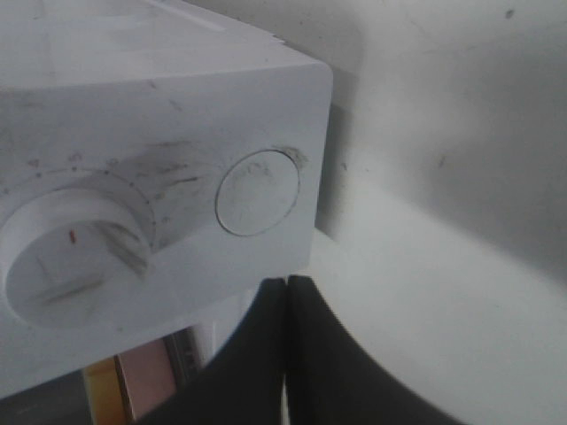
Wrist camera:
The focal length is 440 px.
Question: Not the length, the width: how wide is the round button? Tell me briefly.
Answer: 34 millimeters

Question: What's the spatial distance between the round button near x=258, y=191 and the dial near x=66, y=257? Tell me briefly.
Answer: It comes to 67 millimeters.

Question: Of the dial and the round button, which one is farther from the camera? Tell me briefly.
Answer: The round button is the farther one.

